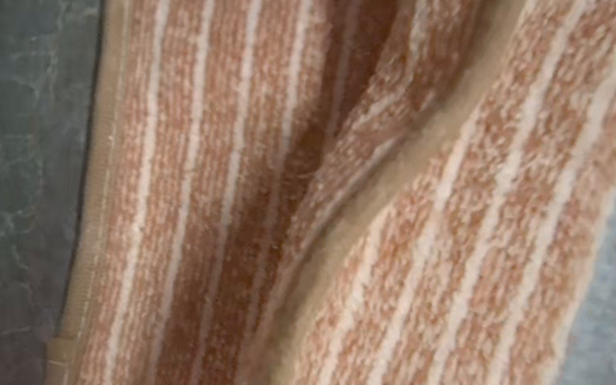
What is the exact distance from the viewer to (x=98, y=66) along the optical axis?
138 mm

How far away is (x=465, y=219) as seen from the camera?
0.426 ft

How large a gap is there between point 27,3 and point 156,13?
0.127 feet

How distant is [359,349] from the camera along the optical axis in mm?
126

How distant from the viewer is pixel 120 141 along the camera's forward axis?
137 mm

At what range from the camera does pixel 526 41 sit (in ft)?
0.431

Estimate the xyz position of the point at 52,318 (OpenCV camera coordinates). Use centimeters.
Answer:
(-7.8, 3.6, 13.4)

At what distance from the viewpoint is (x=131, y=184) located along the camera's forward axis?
0.447 feet

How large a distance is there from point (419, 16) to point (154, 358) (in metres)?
0.112

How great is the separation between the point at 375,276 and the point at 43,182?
0.325 feet

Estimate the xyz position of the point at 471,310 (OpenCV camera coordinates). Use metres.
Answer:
(0.042, 0.030, 0.130)

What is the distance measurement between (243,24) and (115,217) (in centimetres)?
6.2

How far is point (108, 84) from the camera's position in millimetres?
138

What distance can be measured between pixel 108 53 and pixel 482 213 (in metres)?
0.110

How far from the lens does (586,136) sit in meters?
0.135

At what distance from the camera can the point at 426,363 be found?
0.128m

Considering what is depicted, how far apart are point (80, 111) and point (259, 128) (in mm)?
53

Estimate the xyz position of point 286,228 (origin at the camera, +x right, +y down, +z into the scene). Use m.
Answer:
(-0.006, 0.010, 0.134)
